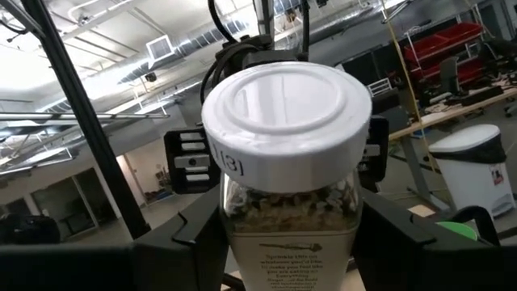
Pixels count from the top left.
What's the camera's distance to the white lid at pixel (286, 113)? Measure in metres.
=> 0.070 metres
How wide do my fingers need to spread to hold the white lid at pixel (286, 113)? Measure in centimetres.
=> 4.2 centimetres
